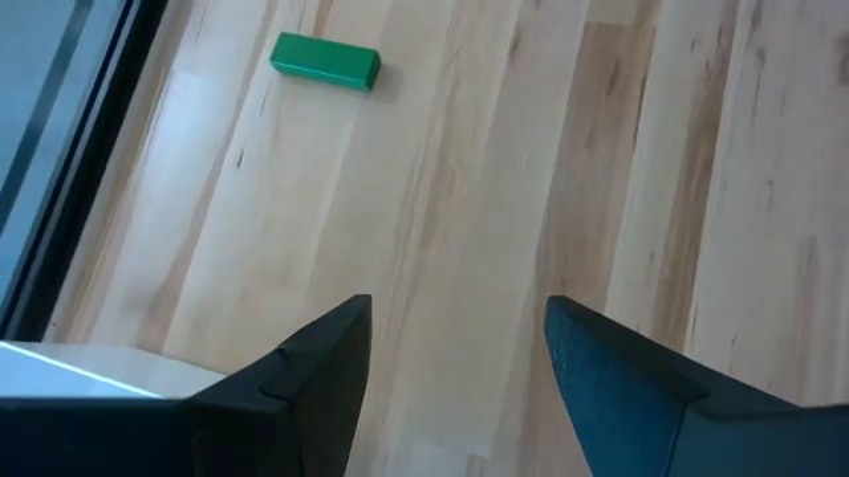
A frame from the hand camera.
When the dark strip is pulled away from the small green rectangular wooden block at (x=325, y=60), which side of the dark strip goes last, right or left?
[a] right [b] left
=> [a]
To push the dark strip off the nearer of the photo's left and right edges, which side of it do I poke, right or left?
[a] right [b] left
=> [a]
